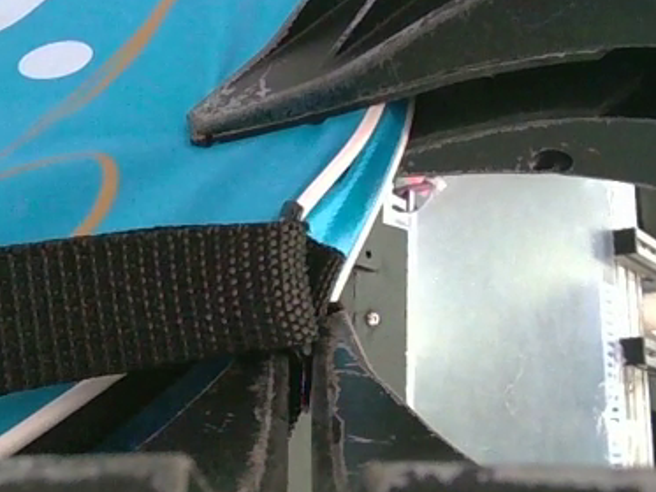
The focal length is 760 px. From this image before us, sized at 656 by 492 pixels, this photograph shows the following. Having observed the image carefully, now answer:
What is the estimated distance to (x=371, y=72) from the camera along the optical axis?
148 mm

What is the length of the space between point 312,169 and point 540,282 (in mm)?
579

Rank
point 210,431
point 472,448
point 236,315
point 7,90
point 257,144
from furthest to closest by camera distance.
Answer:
point 472,448
point 7,90
point 257,144
point 236,315
point 210,431

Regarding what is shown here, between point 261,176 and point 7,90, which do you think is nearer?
point 261,176

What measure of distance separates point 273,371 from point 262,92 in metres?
0.08

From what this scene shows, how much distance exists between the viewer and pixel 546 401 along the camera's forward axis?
665 millimetres

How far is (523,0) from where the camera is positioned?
0.415 feet

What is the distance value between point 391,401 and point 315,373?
1.4 centimetres

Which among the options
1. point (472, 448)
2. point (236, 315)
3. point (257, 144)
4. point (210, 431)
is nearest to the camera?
point (210, 431)

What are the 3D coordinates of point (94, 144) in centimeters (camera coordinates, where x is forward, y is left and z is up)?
(17.3, 5.4, 2.3)

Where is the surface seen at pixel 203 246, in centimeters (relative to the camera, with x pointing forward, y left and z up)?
(11.1, 1.8, 0.0)

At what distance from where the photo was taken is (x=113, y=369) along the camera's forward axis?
0.351ft

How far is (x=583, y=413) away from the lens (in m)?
0.72

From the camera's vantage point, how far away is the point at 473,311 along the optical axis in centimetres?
59.4

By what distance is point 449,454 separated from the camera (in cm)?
8.2

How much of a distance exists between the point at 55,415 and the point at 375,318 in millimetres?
393

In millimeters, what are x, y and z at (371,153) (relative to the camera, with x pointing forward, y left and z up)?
(153, -9, 19)

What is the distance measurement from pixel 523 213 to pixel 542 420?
18.3 centimetres

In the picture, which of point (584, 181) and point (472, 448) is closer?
point (472, 448)

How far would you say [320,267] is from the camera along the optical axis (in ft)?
0.43

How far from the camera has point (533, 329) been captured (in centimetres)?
67.0

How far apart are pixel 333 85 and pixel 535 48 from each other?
0.04 meters

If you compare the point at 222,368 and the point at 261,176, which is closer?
the point at 222,368
